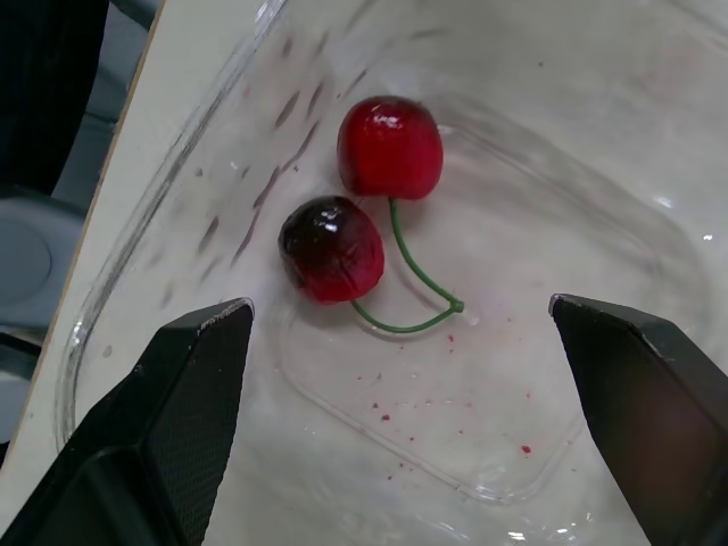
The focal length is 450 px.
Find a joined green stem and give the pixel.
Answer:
[419, 272]

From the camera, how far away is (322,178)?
0.146 meters

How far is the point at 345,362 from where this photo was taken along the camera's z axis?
14.8 cm

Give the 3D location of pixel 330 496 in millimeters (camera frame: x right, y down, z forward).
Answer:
(-12, 74, 147)

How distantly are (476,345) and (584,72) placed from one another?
3.73 inches

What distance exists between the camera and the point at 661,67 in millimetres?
142

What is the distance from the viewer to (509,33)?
14.3cm

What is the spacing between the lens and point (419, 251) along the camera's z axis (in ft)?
0.481

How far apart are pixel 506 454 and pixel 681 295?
0.077m

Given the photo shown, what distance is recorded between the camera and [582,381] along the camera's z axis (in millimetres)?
87

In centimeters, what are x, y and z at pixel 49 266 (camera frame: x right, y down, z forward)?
(-19.1, -0.4, 26.8)

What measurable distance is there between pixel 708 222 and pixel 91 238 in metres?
0.202

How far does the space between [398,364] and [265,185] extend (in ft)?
0.240

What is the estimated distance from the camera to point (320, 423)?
14.8 centimetres

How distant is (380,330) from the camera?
14.7 cm
